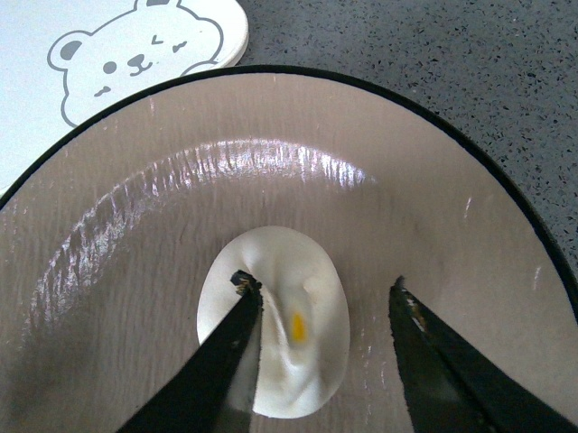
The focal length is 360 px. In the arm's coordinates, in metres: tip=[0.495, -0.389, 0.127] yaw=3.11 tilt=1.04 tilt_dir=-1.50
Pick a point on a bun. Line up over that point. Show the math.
Bun: at (275, 329)
Going straight down, the gripper lands at: (322, 310)
Gap right in the image ≈ -0.014 m
Gap up in the image ≈ -0.006 m
Image right, in the arm's axes = (cos(yaw), sin(yaw)) = (cos(3.11), sin(3.11)) = (-1.000, 0.032)
Image up, in the arm's axes = (-sin(yaw), cos(yaw)) = (-0.032, -1.000)
Move = gap right × image right + gap up × image up = -0.014 × (-1.000, 0.032) + (-0.006) × (-0.032, -1.000) = (0.014, 0.006) m
Target = tip + move = (0.495, -0.389) + (0.014, 0.006) = (0.509, -0.383) m
Length of the move = √(0.014² + 0.006²) = 0.015 m
Already lined up (within 0.02 m)? 0.015 < 0.02, so yes
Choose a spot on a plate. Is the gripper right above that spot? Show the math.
Plate: at (434, 225)
Going straight down, the gripper lands at: (322, 310)
Gap right in the image ≈ 0.041 m
Gap up in the image ≈ 0.030 m
Image right, in the arm's axes = (cos(yaw), sin(yaw)) = (cos(3.11), sin(3.11)) = (-1.000, 0.032)
Image up, in the arm's axes = (-sin(yaw), cos(yaw)) = (-0.032, -1.000)
Move = gap right × image right + gap up × image up = 0.041 × (-1.000, 0.032) + 0.030 × (-0.032, -1.000) = (-0.042, -0.029) m
Target = tip + move = (0.495, -0.389) + (-0.042, -0.029) = (0.453, -0.418) m
Length of the move = √((-0.042)² + (-0.029)²) = 0.051 m
Lined up (within 0.02 m)? 0.051 ≥ 0.02, so no
